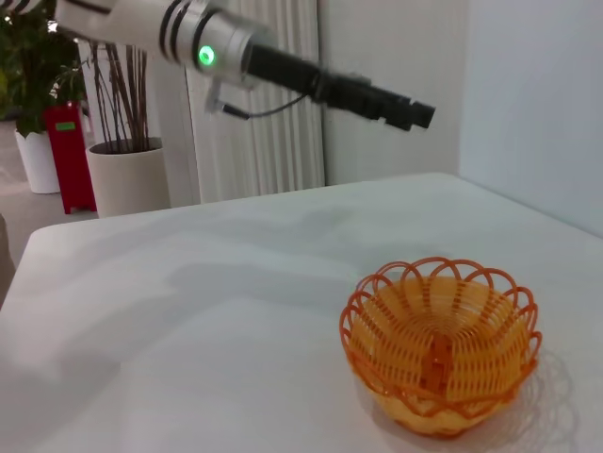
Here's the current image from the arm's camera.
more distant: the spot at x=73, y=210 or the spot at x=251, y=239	The spot at x=73, y=210
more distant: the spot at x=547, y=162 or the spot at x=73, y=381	The spot at x=547, y=162
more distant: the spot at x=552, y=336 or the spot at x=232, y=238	The spot at x=232, y=238
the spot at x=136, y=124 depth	92 inches
